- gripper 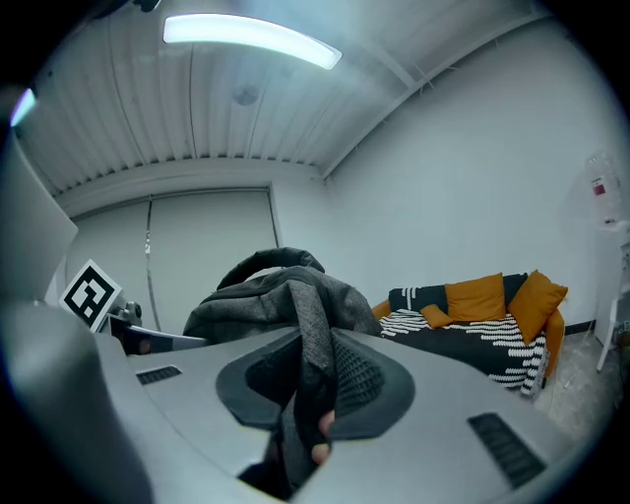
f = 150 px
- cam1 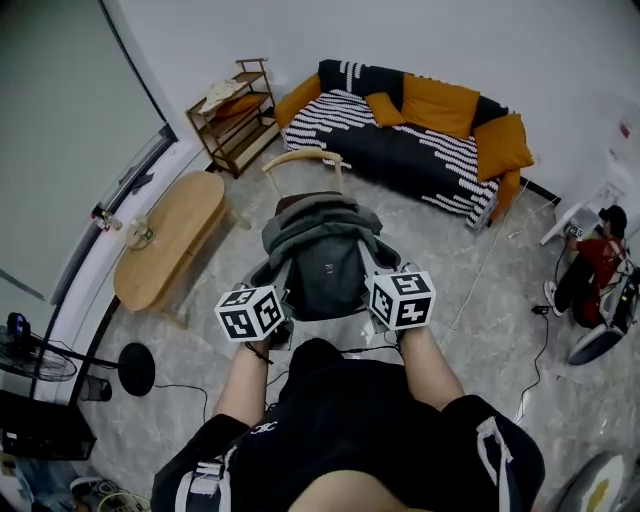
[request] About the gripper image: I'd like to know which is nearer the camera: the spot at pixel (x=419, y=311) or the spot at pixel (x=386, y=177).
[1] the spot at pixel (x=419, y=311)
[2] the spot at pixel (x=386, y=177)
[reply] 1
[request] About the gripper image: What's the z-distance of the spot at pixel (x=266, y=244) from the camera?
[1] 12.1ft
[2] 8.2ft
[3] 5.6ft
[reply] 2
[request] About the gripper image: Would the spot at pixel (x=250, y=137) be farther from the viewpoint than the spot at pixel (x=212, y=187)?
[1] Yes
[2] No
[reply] 2
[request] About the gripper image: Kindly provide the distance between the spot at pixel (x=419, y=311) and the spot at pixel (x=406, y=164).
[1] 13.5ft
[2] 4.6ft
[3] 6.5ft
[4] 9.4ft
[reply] 3
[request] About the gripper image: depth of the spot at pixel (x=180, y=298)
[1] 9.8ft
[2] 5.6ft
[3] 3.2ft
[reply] 2
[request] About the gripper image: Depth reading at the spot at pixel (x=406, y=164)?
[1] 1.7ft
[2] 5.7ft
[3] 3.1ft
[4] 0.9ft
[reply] 2
